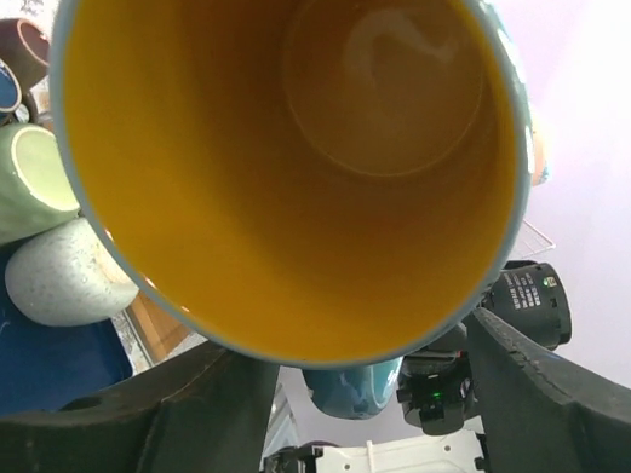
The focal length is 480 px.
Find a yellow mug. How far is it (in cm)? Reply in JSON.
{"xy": [297, 144], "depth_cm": 14.9}
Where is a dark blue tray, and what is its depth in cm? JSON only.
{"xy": [52, 365], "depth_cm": 42.7}
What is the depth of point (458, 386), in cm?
34.9
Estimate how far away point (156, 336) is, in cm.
56.6
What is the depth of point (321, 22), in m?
0.14
